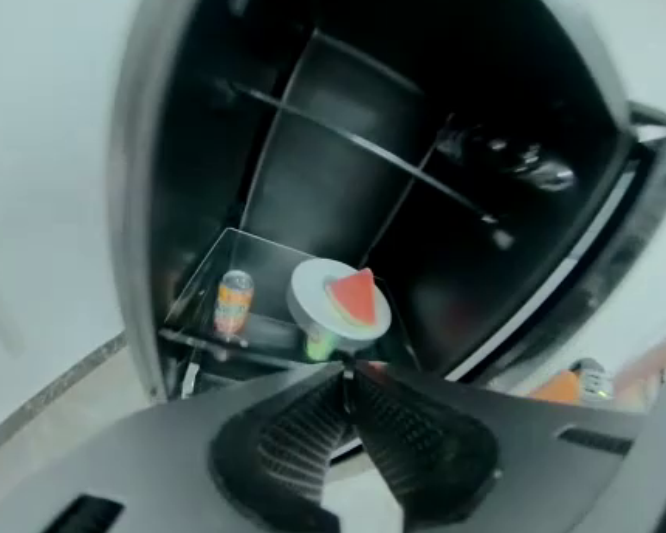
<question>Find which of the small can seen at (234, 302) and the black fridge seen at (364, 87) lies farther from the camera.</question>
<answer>small can</answer>
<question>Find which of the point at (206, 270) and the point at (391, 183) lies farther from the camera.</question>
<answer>point at (391, 183)</answer>
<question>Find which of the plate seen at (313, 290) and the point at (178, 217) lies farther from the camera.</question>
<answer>plate seen at (313, 290)</answer>
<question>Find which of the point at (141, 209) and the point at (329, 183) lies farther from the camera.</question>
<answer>point at (329, 183)</answer>
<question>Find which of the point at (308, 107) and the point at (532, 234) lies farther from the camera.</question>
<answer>point at (308, 107)</answer>
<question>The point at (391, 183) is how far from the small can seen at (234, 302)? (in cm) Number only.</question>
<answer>36.2</answer>
